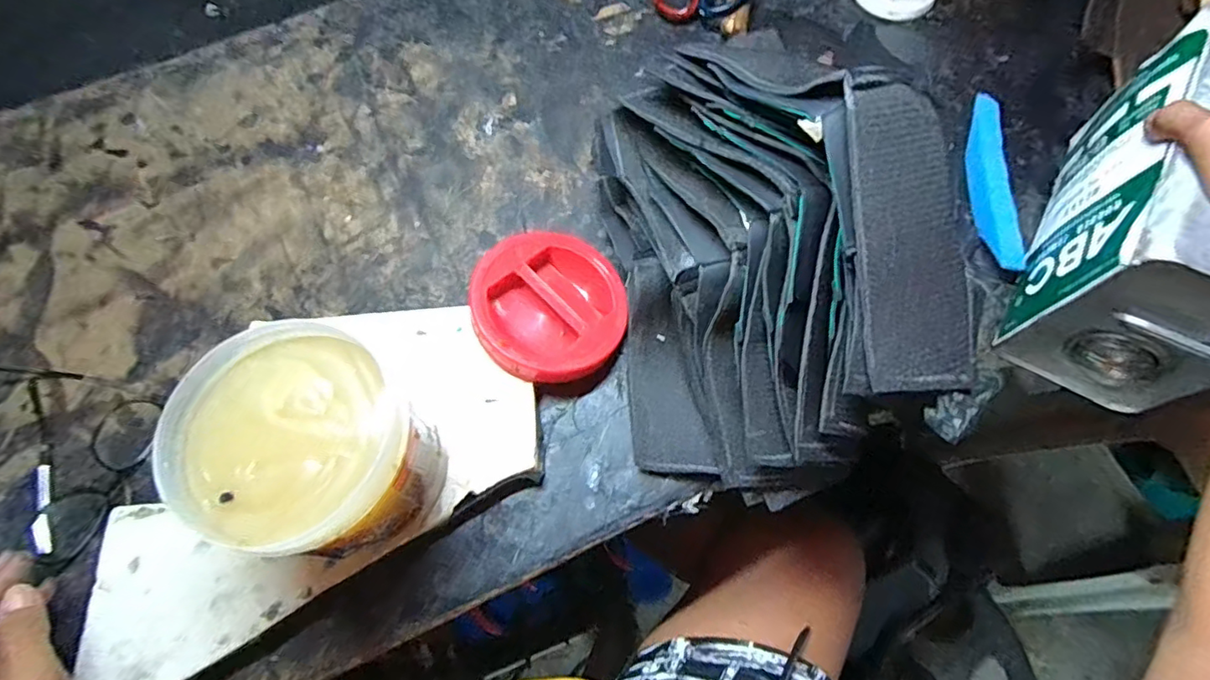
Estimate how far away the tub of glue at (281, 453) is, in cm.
36.0
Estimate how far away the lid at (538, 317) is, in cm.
45.3
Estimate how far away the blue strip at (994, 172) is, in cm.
49.8
